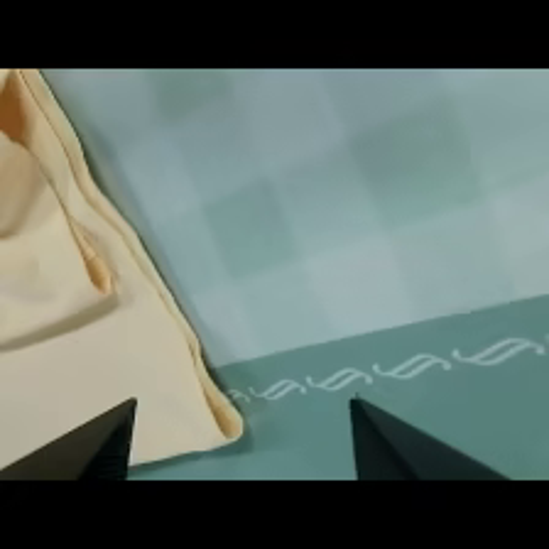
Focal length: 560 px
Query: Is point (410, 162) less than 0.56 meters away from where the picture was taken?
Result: yes
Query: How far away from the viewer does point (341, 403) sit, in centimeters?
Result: 27.8 centimeters
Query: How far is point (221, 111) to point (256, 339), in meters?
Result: 0.114 meters
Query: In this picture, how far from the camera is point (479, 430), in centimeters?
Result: 24.5 centimeters
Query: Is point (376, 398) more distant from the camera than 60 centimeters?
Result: no
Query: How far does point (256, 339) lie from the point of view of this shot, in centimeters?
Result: 29.3 centimeters
